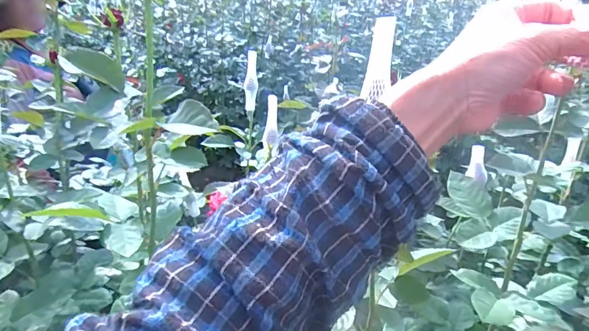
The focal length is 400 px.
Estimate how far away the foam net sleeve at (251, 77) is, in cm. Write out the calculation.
Edge pixels: (251, 50), (251, 112)
Actual size ≈ 11.1 cm
Size in the image = 112 - 50 = 62 px
Distance from the camera = focal length × actual size / size in the image = 400 × 11.1 / 62 = 71.6 cm
